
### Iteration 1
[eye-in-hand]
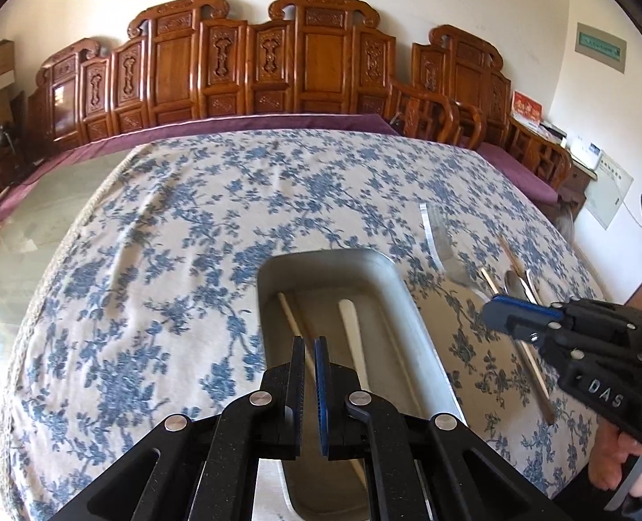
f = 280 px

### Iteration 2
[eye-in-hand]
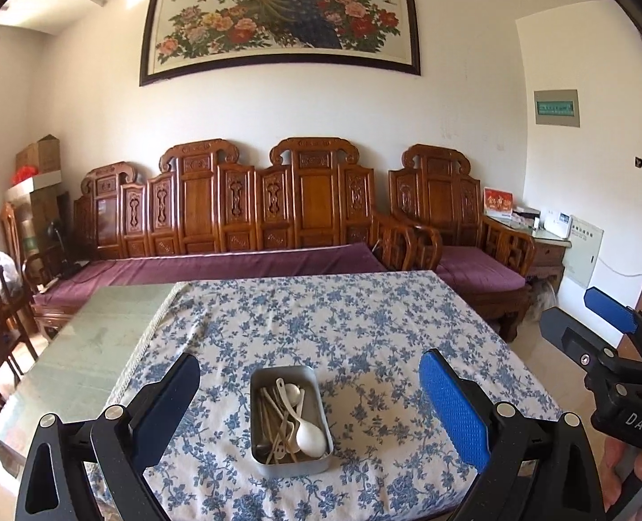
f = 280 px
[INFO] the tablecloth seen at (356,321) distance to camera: 731 mm.
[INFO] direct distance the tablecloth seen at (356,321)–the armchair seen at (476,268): 937 mm.
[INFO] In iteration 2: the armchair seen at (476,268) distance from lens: 1298 mm.
